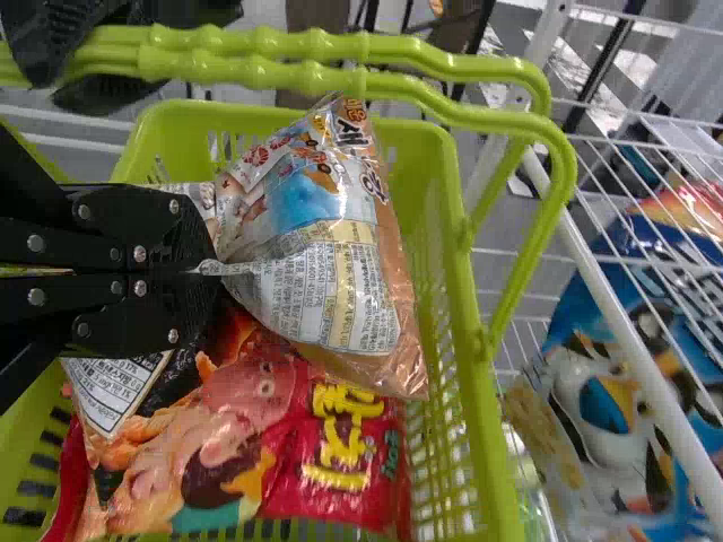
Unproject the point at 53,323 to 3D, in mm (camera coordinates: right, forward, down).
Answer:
(-76, 108, 13)

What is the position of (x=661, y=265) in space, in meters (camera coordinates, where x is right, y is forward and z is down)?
(0.258, 0.386, -0.002)

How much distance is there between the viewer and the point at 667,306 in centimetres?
37.7

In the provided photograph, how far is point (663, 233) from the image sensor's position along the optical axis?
0.398m

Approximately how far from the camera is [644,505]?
1.223ft

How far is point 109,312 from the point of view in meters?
0.119

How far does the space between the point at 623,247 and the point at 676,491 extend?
0.690 ft

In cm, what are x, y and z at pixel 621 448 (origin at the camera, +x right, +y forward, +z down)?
(22.3, 38.6, 15.9)

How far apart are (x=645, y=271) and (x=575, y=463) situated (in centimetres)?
19.5

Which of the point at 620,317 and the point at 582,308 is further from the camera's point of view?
the point at 582,308

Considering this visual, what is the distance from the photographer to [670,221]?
1.314 ft

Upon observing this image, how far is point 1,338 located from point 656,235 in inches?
18.16

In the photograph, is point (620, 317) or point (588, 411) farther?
point (588, 411)

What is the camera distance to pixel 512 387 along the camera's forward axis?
53.5 centimetres

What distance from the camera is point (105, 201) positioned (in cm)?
11.9

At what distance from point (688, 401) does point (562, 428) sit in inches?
4.89

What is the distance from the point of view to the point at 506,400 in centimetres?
54.4

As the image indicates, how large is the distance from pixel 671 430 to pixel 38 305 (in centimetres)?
25.7

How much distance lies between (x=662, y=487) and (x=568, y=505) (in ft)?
0.323

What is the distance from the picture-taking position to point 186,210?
0.501 feet
